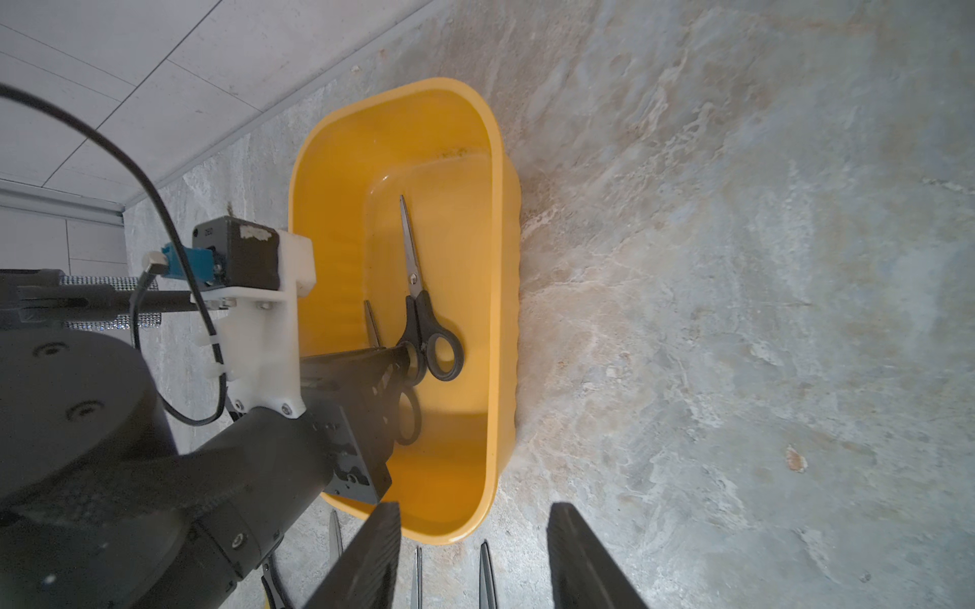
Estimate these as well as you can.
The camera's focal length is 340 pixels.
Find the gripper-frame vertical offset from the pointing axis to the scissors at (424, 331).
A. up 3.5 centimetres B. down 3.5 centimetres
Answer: B
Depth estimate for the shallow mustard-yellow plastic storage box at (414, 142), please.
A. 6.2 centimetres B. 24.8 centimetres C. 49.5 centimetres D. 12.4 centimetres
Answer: B
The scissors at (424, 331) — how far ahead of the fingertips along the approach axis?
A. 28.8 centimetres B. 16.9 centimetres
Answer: B
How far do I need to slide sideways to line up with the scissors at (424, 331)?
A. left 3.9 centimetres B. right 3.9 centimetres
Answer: A
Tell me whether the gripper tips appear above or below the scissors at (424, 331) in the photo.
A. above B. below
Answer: B
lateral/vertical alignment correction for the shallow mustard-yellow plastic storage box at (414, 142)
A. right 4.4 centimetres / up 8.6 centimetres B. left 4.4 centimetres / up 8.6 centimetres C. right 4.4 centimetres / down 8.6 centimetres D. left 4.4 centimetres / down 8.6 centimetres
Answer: B
